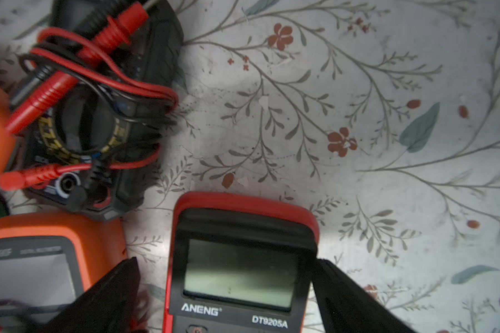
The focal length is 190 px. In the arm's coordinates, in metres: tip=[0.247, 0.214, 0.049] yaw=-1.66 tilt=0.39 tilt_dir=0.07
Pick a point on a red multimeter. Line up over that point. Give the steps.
Red multimeter: at (240, 276)
Spot straight below the gripper: (230, 258)
Error right in the image ≈ 0.006 m
Error up in the image ≈ -0.010 m
Image right, in the arm's axes = (cos(yaw), sin(yaw)) = (cos(-1.66), sin(-1.66)) = (-0.089, -0.996)
Image up, in the arm's axes = (-sin(yaw), cos(yaw)) = (0.996, -0.089)
Move = error right · image right + error up · image up = 0.006 · (-0.089, -0.996) + (-0.010) · (0.996, -0.089) = (-0.010, -0.005) m
New position = tip + move = (0.247, 0.214) + (-0.010, -0.005) = (0.237, 0.209) m
Distance to move = √((-0.010)² + (-0.005)²) = 0.011 m
Lined up already (within 0.02 m)? 0.011 < 0.02, so yes
